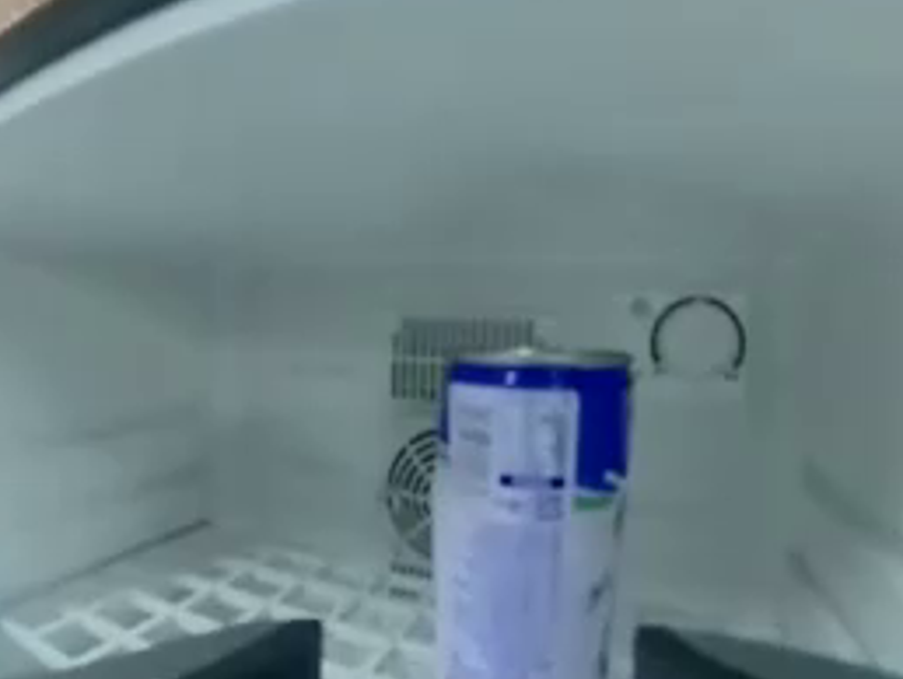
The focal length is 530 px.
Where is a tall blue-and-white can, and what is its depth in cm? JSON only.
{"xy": [530, 572], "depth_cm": 12.1}
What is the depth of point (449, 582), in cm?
13.3
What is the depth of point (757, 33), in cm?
6.8
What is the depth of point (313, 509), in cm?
31.9
